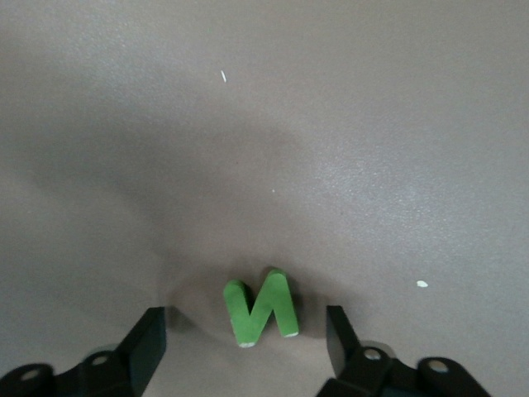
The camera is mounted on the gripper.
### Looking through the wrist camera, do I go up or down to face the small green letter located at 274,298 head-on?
up

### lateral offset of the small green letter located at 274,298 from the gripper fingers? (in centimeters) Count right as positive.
1.4

